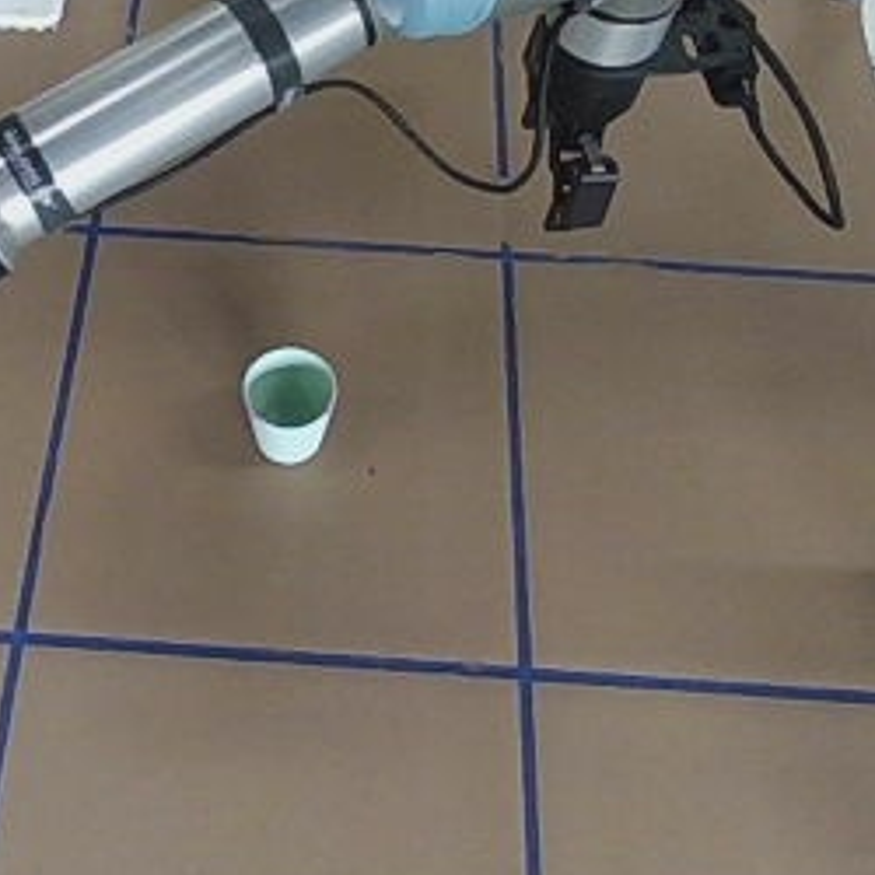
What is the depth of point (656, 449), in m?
1.12
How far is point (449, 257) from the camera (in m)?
1.23
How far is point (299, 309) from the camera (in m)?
1.20
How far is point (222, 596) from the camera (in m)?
1.04
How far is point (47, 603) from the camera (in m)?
1.04
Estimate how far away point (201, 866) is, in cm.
92.8
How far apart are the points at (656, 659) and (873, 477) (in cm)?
26.4
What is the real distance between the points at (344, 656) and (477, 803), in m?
0.14
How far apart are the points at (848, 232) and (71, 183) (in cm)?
83.2
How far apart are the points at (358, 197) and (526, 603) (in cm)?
43.0
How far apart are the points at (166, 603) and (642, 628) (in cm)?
38.0
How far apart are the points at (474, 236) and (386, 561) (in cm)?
35.1
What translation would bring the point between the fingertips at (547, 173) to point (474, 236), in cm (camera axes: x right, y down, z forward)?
-0.7, 3.7, 29.5
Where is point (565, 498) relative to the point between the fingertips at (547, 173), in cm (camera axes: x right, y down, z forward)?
4.4, 26.4, 13.2
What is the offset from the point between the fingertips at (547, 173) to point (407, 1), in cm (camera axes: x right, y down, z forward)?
-13.4, -6.9, -27.4
